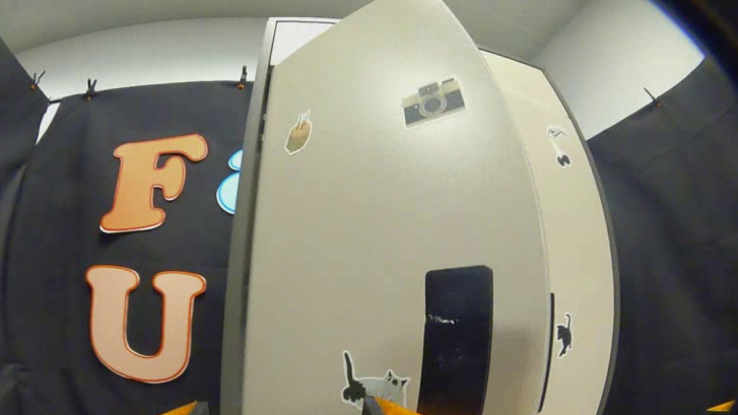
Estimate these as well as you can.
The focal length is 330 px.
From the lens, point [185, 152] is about 784 mm away.
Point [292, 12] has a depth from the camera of 1785 mm.
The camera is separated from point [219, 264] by 686 mm.
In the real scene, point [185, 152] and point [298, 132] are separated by 635 mm, point to point.
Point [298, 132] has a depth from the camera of 322 mm.
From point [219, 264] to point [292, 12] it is 1990 mm.
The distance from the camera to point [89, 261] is 579 mm.
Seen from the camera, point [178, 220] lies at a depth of 695 mm.
